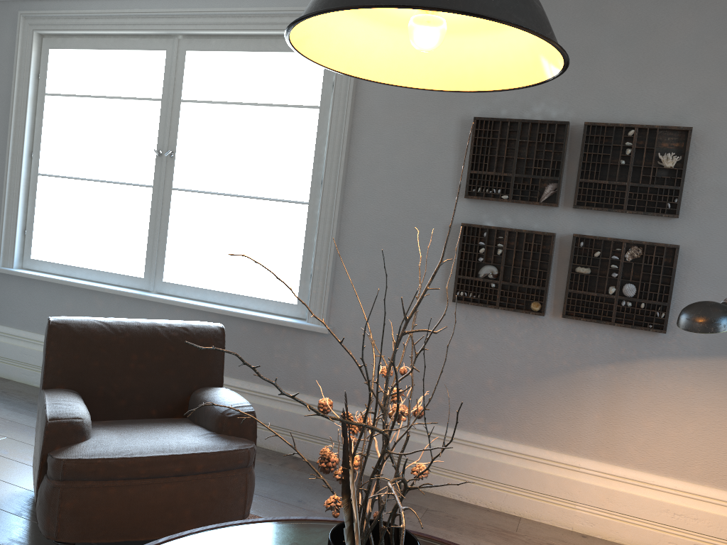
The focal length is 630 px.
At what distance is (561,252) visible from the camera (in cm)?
314

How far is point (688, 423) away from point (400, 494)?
8.28ft

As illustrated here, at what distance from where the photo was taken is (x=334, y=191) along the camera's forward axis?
355 cm

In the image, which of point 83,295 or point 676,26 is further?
point 83,295

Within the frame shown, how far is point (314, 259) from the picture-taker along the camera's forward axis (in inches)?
142

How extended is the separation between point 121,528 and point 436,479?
66.6 inches

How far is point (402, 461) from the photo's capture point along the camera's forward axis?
3.41 m

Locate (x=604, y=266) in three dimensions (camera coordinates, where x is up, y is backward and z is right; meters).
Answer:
(0.01, -3.05, 1.17)

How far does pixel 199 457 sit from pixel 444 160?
1.92 metres

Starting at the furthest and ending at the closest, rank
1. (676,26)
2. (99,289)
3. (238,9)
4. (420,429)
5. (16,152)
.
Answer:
(16,152)
(99,289)
(238,9)
(420,429)
(676,26)

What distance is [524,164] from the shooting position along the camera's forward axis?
3129 millimetres

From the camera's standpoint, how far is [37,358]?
4.34 meters

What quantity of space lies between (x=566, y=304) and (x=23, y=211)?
371 centimetres

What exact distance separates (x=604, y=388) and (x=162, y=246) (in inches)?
108

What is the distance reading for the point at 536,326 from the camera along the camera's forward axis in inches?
125

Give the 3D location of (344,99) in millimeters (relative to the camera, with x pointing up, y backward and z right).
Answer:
(943, -3519, -105)

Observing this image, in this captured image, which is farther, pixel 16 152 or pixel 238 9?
pixel 16 152

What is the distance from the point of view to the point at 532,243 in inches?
122

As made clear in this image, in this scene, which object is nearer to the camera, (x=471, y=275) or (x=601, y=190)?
(x=601, y=190)

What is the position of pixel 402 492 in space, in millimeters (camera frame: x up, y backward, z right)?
(-398, -1115, 70)

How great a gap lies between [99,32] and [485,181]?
2.80 m

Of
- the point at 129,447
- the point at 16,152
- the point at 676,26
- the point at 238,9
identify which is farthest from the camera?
the point at 16,152

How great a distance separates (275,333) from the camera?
3.72 metres
